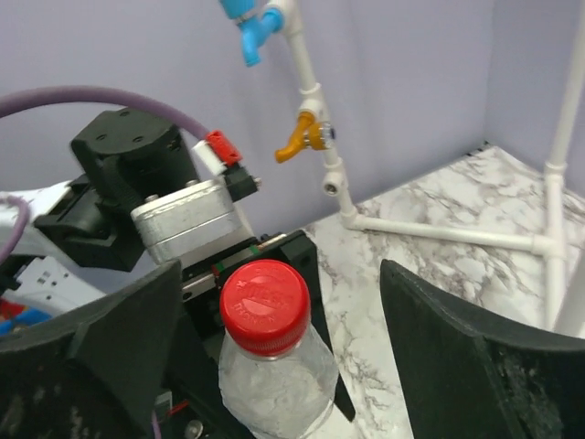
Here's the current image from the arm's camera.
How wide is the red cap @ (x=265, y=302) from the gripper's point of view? 0.031 m
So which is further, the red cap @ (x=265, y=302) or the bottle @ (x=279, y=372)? the bottle
